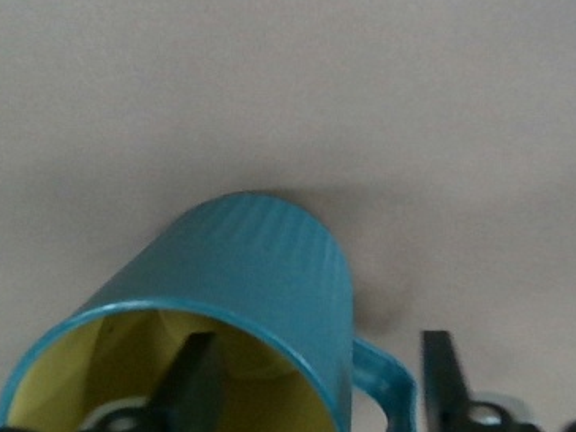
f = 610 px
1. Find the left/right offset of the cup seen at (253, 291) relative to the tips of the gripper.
left: 1.4 centimetres
